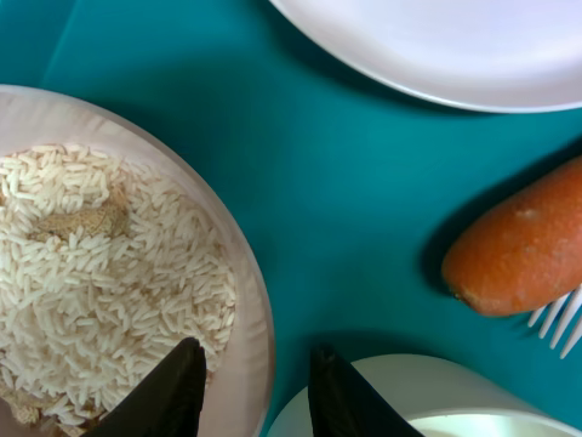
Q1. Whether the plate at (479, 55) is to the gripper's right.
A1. Yes

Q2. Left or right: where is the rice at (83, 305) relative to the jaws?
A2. Left

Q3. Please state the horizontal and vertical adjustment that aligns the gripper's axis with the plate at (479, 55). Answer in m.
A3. Right 0.068 m, then up 0.065 m

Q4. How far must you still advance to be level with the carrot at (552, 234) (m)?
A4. About 0.024 m

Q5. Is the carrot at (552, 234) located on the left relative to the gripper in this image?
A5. No

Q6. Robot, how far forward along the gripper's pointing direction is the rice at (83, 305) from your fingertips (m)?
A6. About 0.019 m

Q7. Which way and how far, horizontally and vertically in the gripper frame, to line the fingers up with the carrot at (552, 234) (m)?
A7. Right 0.082 m, then up 0.021 m

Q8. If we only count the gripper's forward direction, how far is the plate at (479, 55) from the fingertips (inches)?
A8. About 2.3 in

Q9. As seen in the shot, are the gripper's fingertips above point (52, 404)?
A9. Yes

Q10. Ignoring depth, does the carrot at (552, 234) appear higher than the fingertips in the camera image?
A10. Yes

